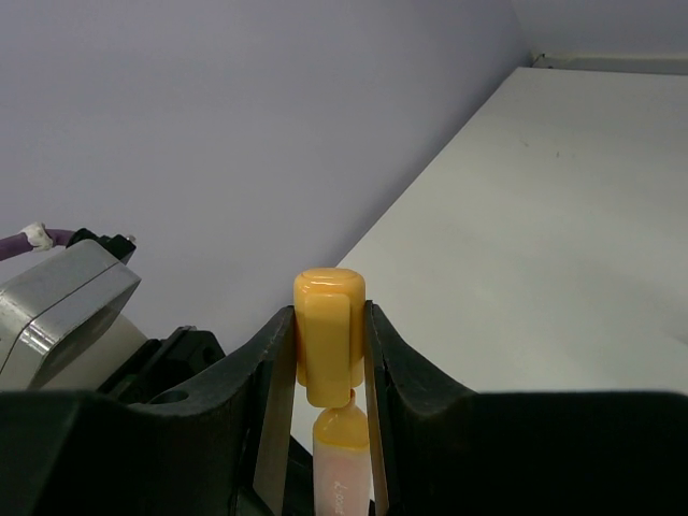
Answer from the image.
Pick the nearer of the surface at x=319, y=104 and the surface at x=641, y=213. The surface at x=641, y=213.
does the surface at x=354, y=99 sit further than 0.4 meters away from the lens Yes.
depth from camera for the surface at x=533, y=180 0.505 meters.
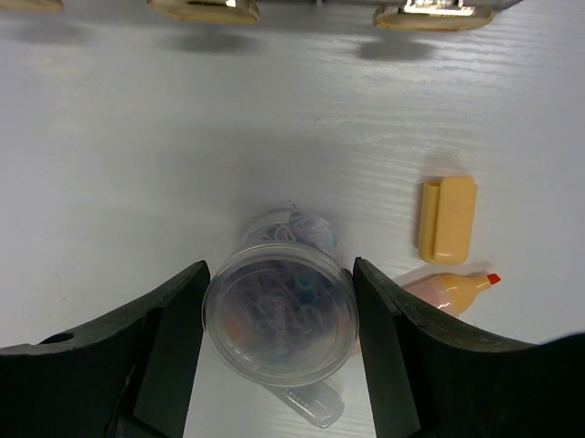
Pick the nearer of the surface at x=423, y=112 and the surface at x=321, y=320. The surface at x=321, y=320.
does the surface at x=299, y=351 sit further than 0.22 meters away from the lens No.
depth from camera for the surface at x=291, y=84 0.170 meters.
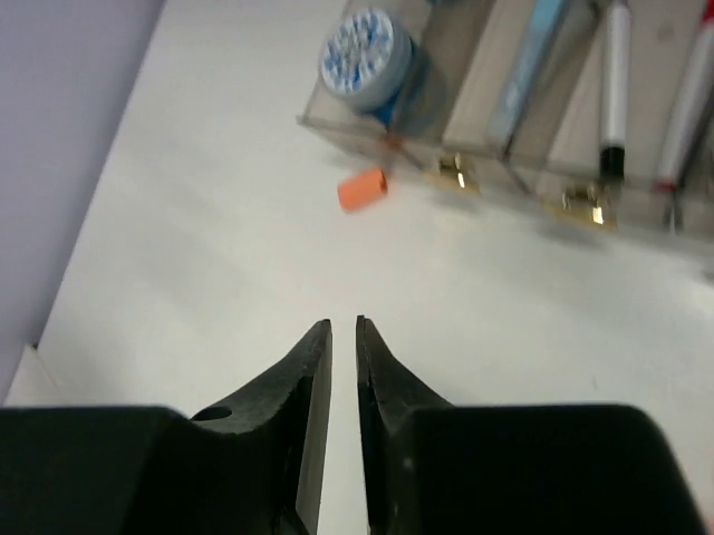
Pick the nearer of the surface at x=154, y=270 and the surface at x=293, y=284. The surface at x=293, y=284.
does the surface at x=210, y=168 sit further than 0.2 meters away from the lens Yes.
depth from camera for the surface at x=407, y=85 0.279 meters.
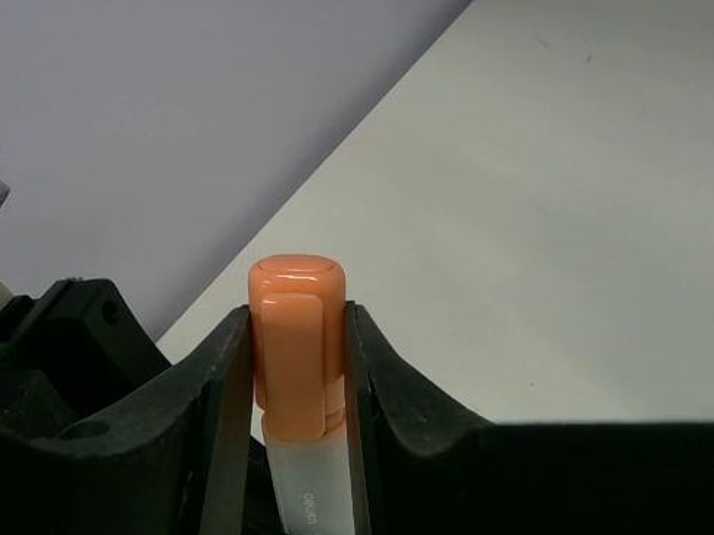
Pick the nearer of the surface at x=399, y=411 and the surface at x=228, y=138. The surface at x=399, y=411.
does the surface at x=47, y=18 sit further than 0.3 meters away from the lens Yes.
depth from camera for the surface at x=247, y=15 0.523 meters.
